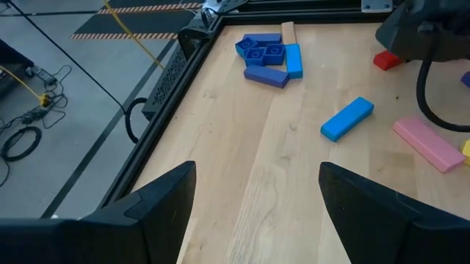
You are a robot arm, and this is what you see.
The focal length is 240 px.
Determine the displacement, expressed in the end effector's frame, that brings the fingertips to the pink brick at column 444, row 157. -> Right by 8.6in; down by 2.3in; forward by 5.5in.
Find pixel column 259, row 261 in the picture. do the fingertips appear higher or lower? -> Higher.
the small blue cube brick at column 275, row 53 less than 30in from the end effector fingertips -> Yes.
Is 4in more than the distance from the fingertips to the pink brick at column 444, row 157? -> No.
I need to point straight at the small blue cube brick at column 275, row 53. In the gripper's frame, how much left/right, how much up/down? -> Right by 2.2in; up by 1.8in.
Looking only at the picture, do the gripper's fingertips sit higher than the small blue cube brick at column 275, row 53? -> No.
